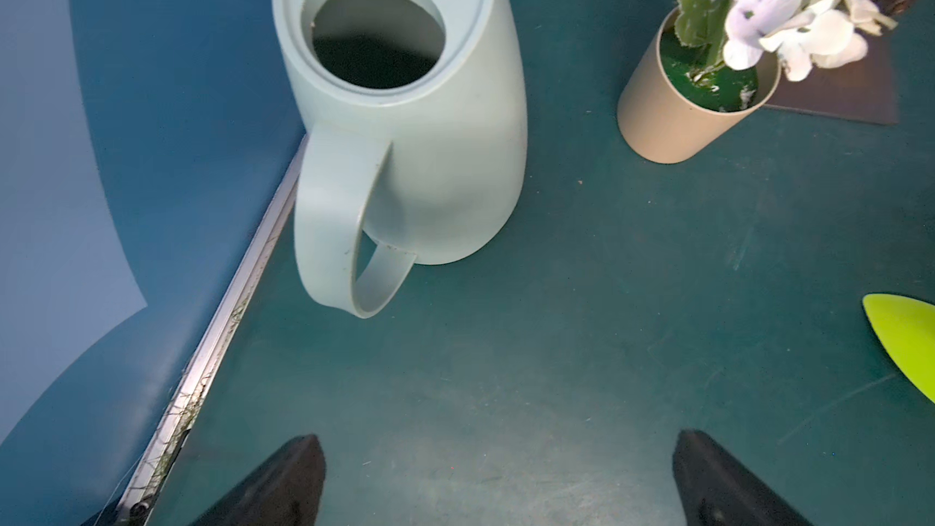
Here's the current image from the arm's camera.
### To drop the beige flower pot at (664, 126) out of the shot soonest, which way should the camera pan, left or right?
Left

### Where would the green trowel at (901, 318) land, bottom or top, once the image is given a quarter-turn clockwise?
Bottom

